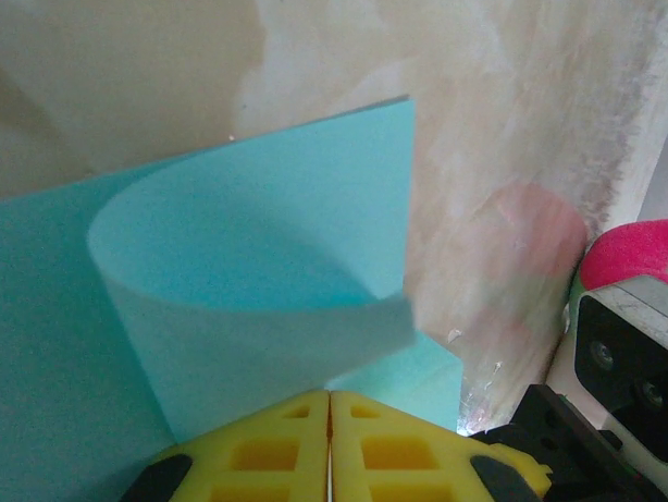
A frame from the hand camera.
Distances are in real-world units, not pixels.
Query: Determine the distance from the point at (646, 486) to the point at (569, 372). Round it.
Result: ~19 cm
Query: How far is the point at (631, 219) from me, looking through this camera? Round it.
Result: I'd say 47 cm.
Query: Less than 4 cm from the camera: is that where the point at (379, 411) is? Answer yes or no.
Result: no
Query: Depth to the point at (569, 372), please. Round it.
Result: Close to 32 cm.
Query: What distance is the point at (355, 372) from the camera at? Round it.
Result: Around 10 cm.
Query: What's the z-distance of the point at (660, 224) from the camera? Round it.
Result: Close to 29 cm.
